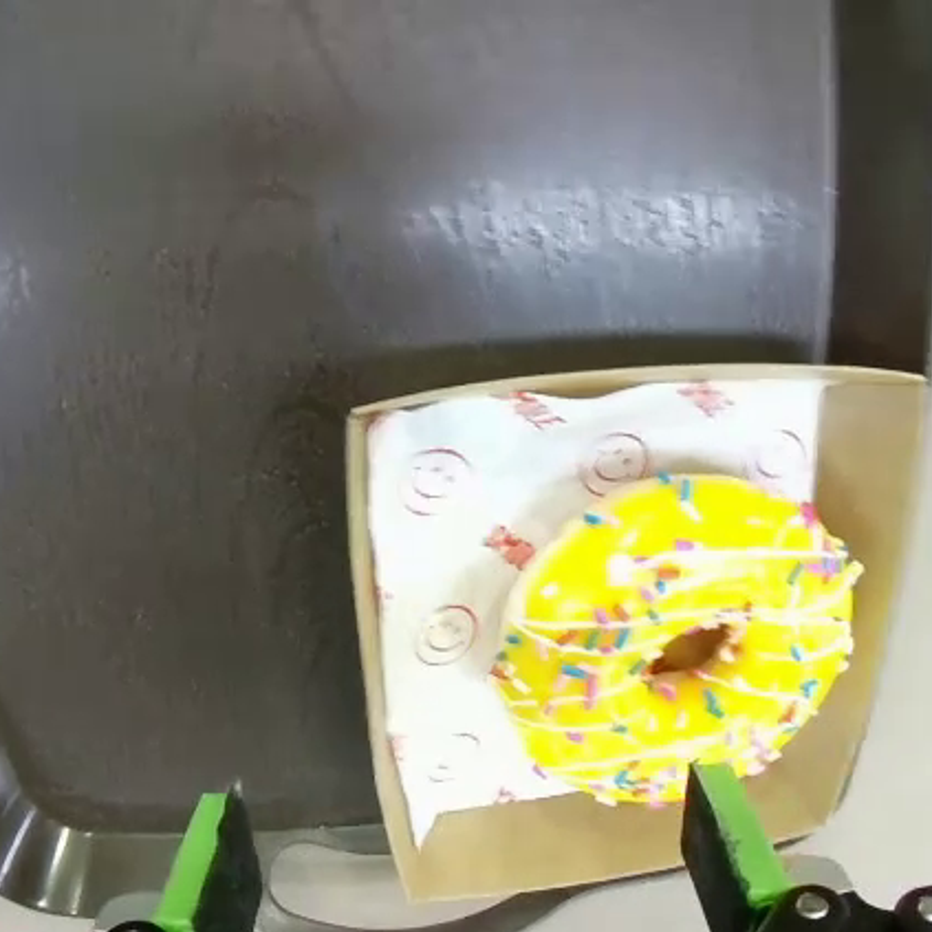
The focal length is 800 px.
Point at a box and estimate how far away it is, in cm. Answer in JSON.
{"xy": [496, 849], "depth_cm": 22.2}
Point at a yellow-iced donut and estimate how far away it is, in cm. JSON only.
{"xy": [679, 633], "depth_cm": 18.4}
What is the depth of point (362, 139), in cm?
16.4
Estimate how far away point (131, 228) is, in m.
0.165
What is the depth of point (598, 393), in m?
0.174
